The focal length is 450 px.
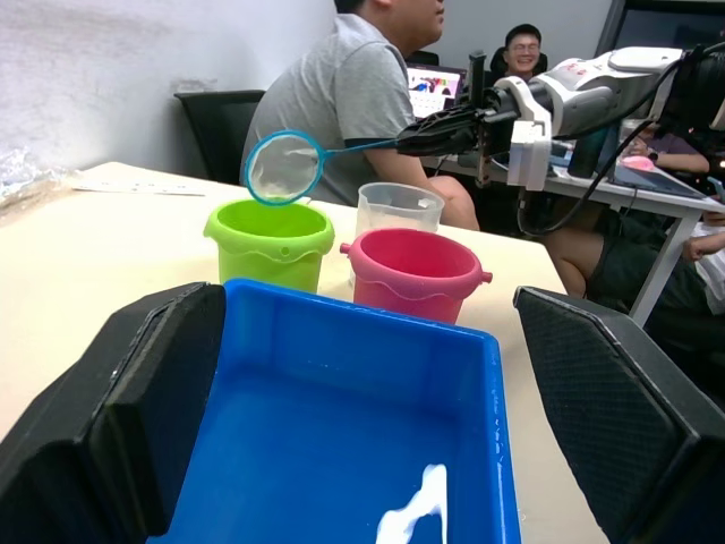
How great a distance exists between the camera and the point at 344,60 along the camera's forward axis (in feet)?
2.879

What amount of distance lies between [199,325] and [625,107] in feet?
1.439

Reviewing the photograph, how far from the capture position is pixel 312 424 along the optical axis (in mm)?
305

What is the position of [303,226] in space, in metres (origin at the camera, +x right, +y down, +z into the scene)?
(-0.057, -0.044, 0.484)

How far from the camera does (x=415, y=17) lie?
96.8 centimetres

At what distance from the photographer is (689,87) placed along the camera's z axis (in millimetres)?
362

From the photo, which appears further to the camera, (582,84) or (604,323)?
(582,84)

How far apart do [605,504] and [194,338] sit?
0.071m

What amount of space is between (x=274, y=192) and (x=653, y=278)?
4.079ft

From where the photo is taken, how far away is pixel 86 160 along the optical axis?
0.796 m

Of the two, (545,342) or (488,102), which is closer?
(545,342)

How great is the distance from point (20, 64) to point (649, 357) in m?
0.862

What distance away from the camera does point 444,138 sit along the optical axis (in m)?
0.403

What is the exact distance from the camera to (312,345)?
0.334 metres

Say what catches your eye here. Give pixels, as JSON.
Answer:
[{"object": "clear plastic measuring cup", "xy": [398, 207]}]

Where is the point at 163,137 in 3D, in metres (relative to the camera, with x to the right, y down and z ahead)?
(-0.419, -0.282, 0.977)

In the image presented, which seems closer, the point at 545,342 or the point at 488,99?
the point at 545,342

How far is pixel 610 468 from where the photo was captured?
6.6 centimetres
